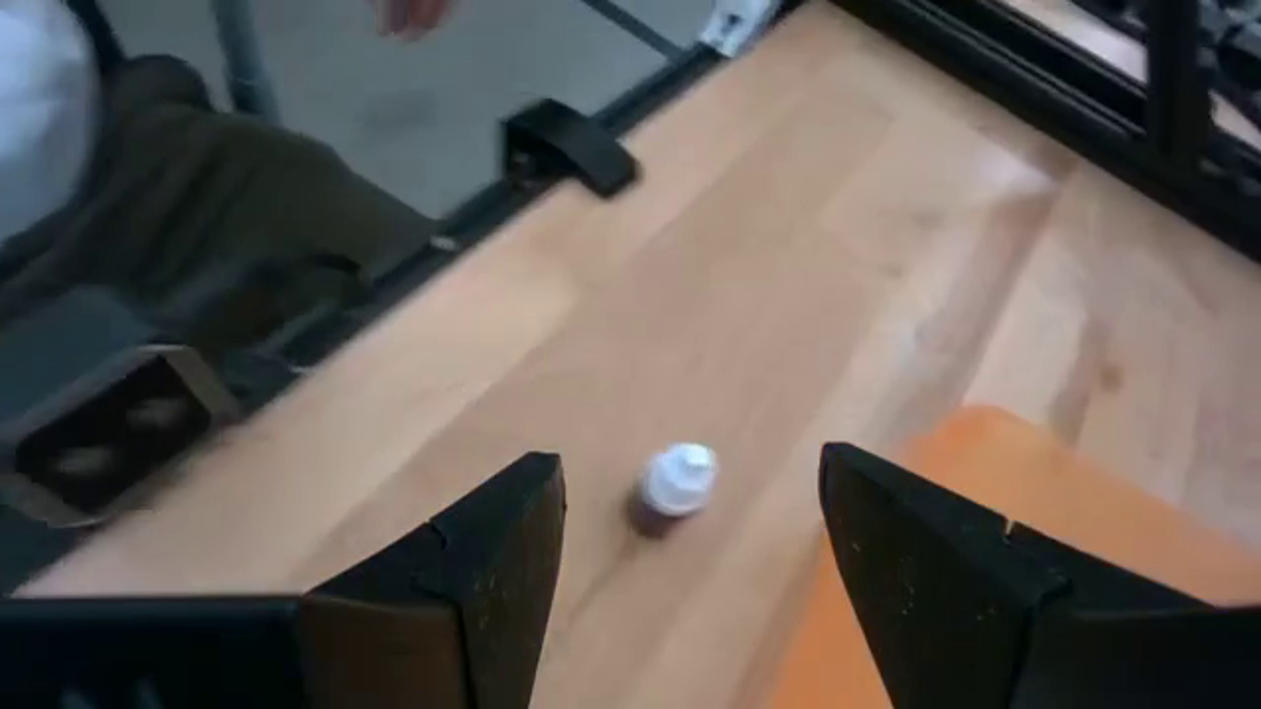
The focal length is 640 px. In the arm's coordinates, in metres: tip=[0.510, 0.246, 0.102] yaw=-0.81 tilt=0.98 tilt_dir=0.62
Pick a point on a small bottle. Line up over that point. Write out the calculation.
Small bottle: pixel (676, 483)
Where the gripper would land: (606, 597)
Error right in the picture ≈ 0.011 m
Error up in the picture ≈ 0.020 m
Picture right, in the arm's axes = (cos(yaw), sin(yaw)) = (cos(-0.81), sin(-0.81)) = (0.689, -0.724)
Picture up, in the arm's axes = (-sin(yaw), cos(yaw)) = (0.724, 0.689)
Move = error right * picture right + error up * picture up = 0.011 * (0.689, -0.724) + 0.020 * (0.724, 0.689) = (0.022, 0.006) m
Goal = tip + move = (0.510, 0.246) + (0.022, 0.006) = (0.532, 0.252) m
Length of the move = sqrt(0.022^2 + 0.006^2) = 0.023 m
Lined up already (within 0.02 m)? 0.023 >= 0.02, so no
